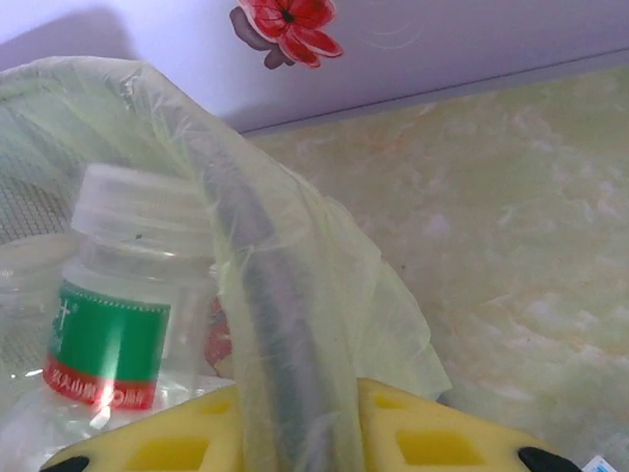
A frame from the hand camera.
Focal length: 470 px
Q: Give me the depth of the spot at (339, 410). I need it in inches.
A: I'd estimate 2.7 in.
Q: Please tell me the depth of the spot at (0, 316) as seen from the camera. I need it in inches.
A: It's about 8.0 in away.
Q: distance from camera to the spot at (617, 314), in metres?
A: About 0.298 m.
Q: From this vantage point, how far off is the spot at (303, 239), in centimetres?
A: Its depth is about 7.9 cm.
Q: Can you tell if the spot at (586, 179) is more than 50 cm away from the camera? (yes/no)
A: no
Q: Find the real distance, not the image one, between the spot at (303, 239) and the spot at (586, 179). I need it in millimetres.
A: Around 323 mm, point to point.
